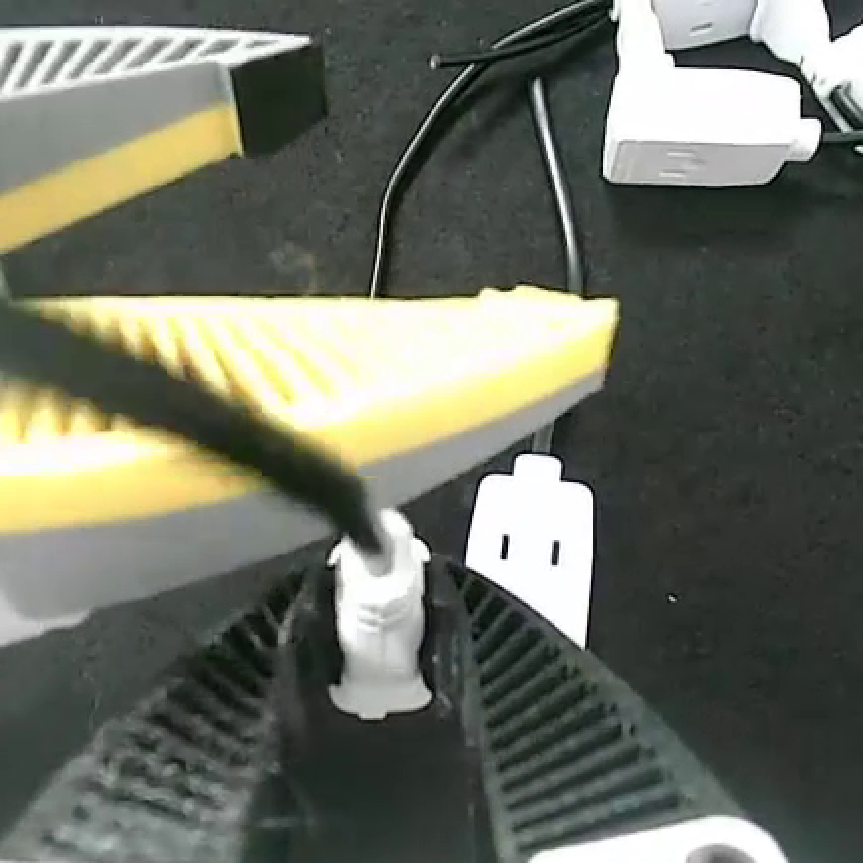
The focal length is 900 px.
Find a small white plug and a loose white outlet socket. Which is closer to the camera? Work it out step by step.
Small white plug: at (377, 629), depth ~ 12.2 cm
Loose white outlet socket: at (530, 542), depth ~ 21.7 cm
Comparison: 12.2 < 21.7
Closer to the camera: small white plug
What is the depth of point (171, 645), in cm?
22.9
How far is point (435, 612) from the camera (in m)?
0.12
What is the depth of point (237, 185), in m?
0.28
